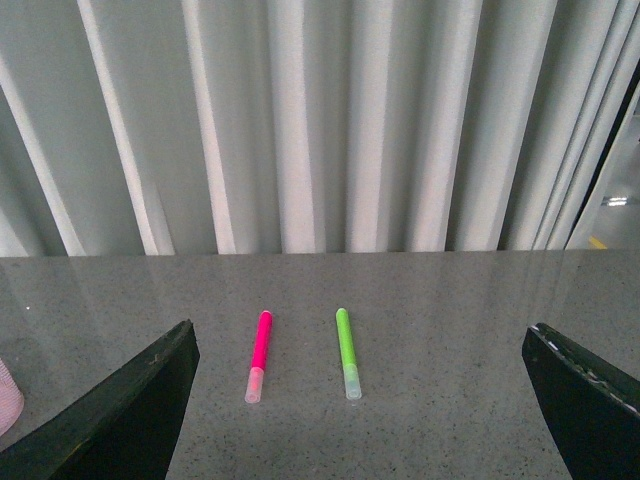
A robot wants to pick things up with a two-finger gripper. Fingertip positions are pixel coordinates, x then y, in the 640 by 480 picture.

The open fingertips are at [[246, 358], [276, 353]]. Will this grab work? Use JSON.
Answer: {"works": true}

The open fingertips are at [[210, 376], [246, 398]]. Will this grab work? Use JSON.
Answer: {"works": false, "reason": "slips"}

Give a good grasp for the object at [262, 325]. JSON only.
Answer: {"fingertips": [[246, 354], [277, 353]]}

